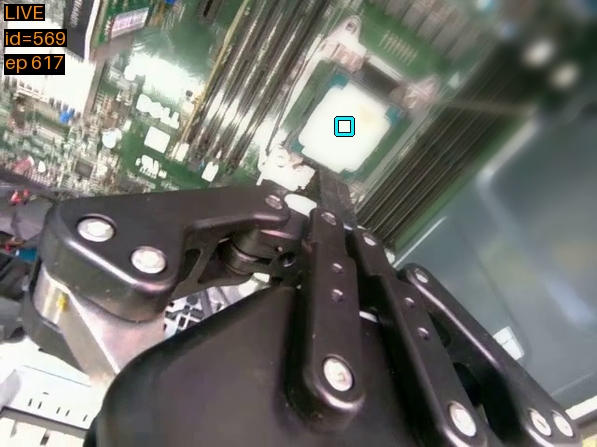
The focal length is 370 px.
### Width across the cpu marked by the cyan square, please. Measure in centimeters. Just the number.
4.4

